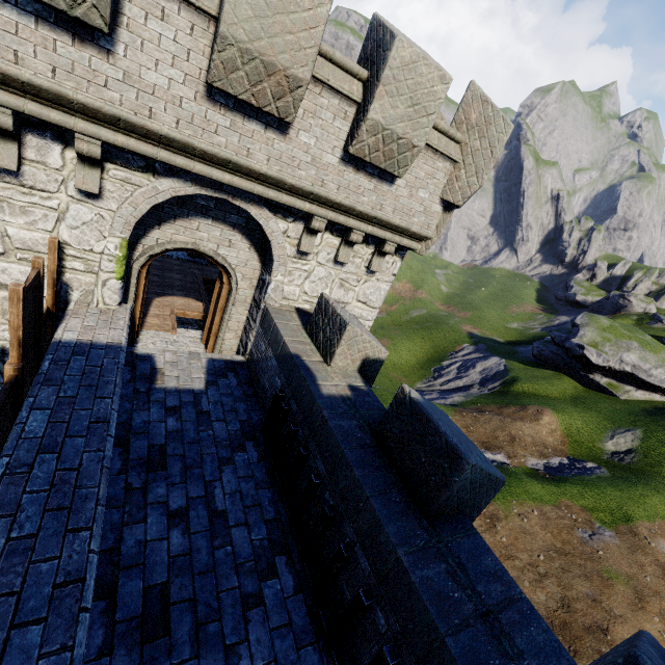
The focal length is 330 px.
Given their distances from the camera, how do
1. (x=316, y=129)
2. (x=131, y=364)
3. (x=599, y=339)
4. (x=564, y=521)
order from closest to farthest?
(x=316, y=129) → (x=131, y=364) → (x=564, y=521) → (x=599, y=339)

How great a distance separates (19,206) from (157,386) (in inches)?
144

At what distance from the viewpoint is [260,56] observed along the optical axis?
4738mm

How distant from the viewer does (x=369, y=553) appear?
12.5 ft

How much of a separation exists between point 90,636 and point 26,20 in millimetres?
7014

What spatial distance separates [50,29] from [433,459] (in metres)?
7.15

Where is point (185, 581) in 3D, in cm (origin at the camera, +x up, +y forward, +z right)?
(-299, 399, -177)

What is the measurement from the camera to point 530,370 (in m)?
40.6

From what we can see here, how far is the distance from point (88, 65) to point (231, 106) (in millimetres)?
1859

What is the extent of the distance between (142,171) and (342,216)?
12.4 feet

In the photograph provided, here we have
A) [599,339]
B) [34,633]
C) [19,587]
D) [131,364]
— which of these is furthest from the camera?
[599,339]

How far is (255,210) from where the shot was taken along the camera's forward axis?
667 cm

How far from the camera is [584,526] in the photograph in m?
20.7

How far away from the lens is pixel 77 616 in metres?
2.65

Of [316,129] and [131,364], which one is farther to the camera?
[131,364]

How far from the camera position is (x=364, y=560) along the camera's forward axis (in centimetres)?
388

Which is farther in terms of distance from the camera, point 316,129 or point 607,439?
point 607,439

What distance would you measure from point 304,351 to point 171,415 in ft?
8.84

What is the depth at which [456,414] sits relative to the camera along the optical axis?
3247 cm

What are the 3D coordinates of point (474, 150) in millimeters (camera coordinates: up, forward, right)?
(3987, 7270, 3101)

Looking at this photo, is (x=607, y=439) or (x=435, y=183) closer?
(x=435, y=183)

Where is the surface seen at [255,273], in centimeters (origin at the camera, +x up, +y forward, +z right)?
(145, 823, -192)

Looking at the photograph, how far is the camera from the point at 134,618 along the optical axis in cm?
354
